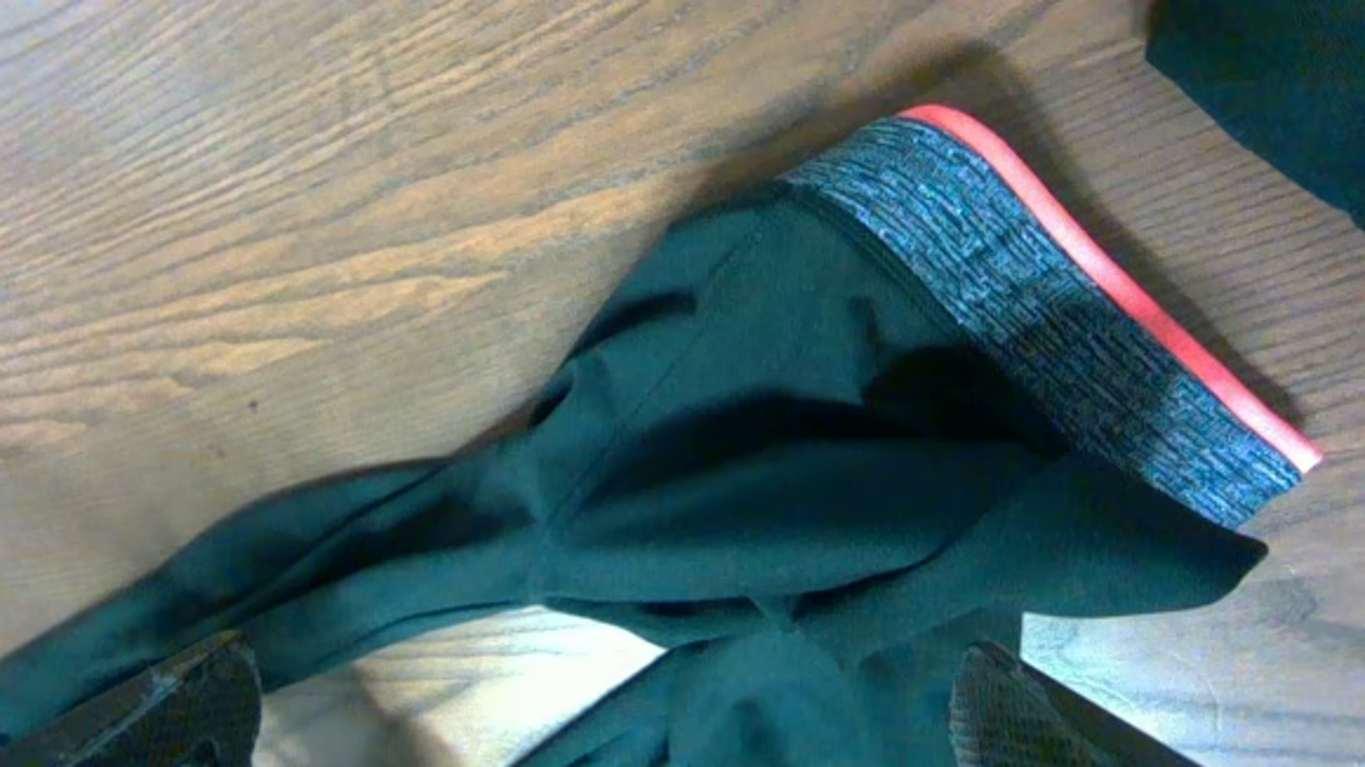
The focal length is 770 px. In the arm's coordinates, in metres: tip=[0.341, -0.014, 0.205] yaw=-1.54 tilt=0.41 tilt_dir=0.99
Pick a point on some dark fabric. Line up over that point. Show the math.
Dark fabric: at (1262, 57)
Going straight down, the gripper lands at: (776, 434)
Offset right in the picture ~ 0.121 m
Offset up in the picture ~ 0.109 m
Picture right, in the arm's axes = (cos(yaw), sin(yaw)) = (cos(-1.54), sin(-1.54)) = (0.031, -1.000)
Picture up, in the arm's axes = (-sin(yaw), cos(yaw)) = (1.000, 0.031)
Move = offset right * picture right + offset up * picture up = 0.121 * (0.031, -1.000) + 0.109 * (1.000, 0.031) = (0.113, -0.118) m
New position = tip + move = (0.341, -0.014) + (0.113, -0.118) = (0.454, -0.132) m
Length of the move = sqrt(0.113**2 + (-0.118)**2) = 0.163 m
Lined up before the move (within 0.02 m)? 0.163 >= 0.02, so no
